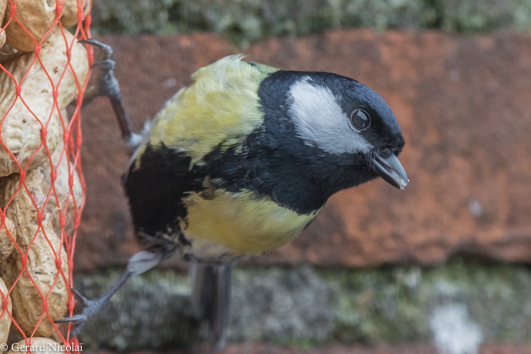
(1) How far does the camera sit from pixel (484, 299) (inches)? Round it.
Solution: 8 inches.
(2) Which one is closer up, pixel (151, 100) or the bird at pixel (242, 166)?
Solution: The bird at pixel (242, 166).
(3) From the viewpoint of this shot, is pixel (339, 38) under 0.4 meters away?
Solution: Yes.
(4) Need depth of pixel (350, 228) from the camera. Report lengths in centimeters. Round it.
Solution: 20 centimeters.
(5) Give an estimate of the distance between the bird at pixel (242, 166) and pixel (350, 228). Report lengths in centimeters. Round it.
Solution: 6 centimeters.
